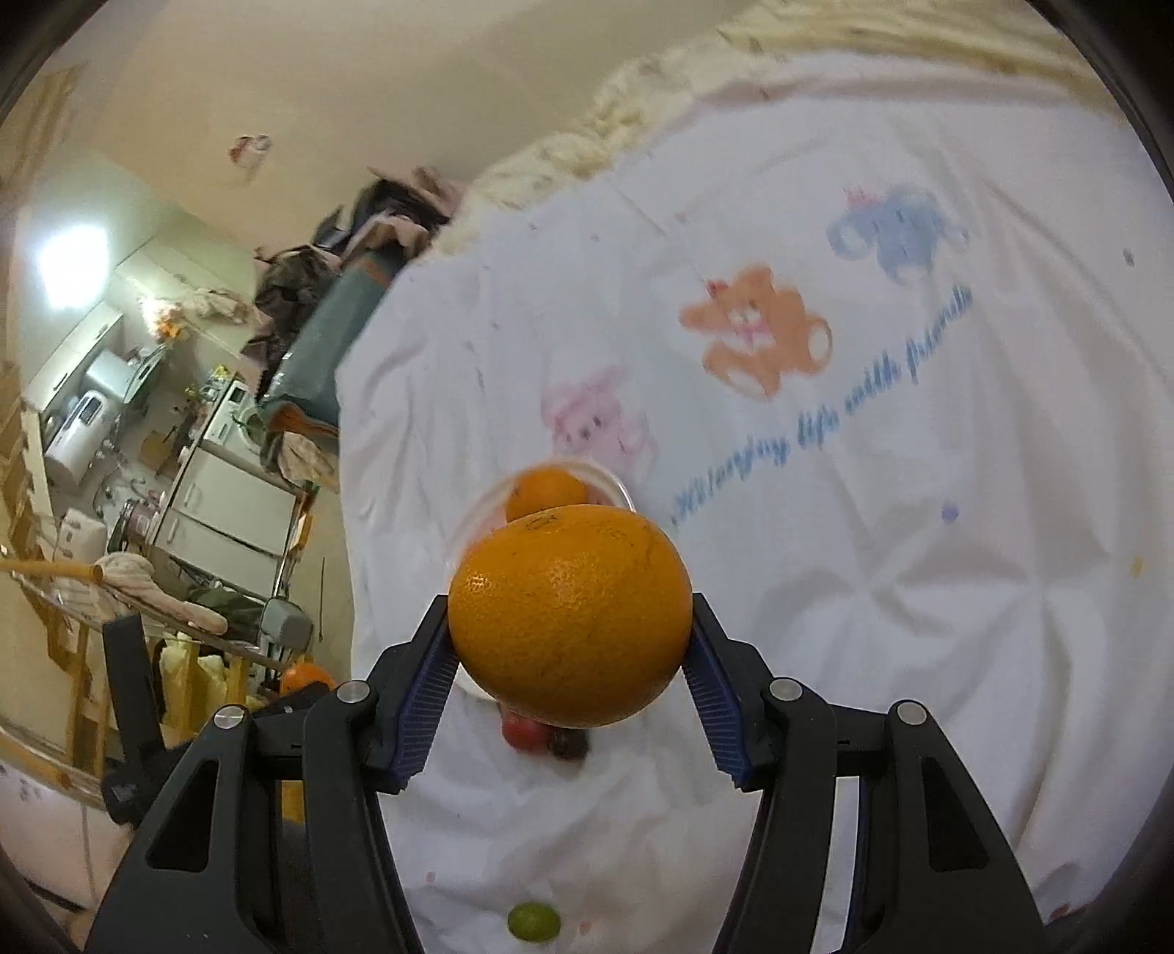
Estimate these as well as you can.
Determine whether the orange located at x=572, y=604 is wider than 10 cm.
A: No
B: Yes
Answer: A
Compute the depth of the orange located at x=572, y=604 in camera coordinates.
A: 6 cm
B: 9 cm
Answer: B
